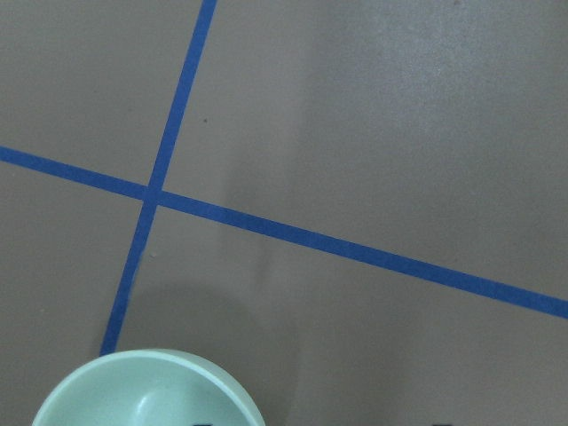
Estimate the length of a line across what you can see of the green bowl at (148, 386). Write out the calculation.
Real size ≈ 9.5 cm
Edges: (56, 387), (241, 387)
Size in pixels = 241 − 56 = 185 px
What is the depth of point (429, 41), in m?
0.253
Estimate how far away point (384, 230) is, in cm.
24.9
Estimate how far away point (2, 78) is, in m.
0.293
